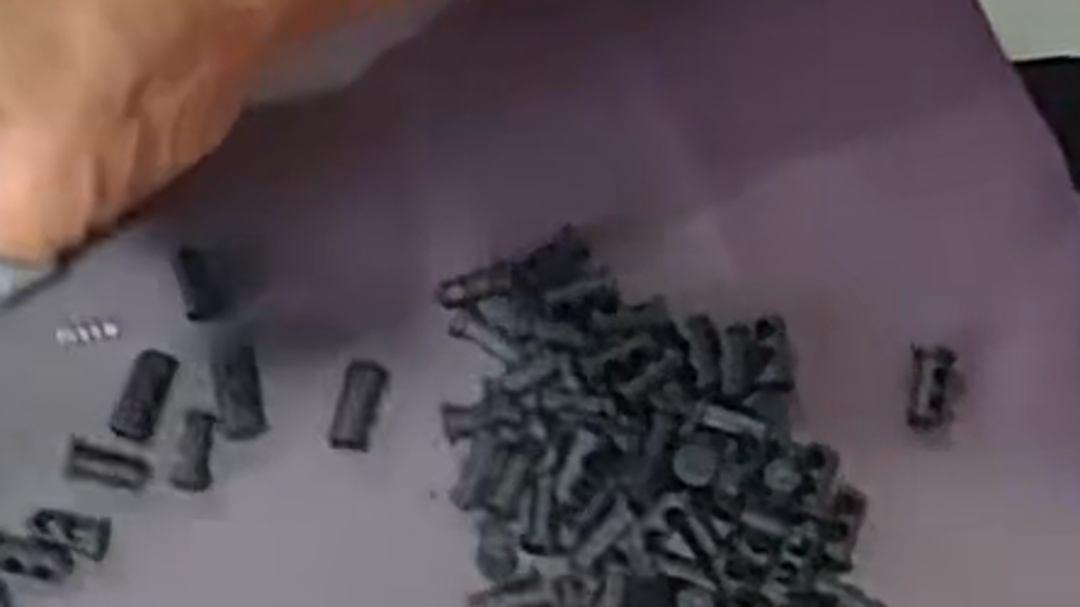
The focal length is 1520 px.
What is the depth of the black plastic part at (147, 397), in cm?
31.9
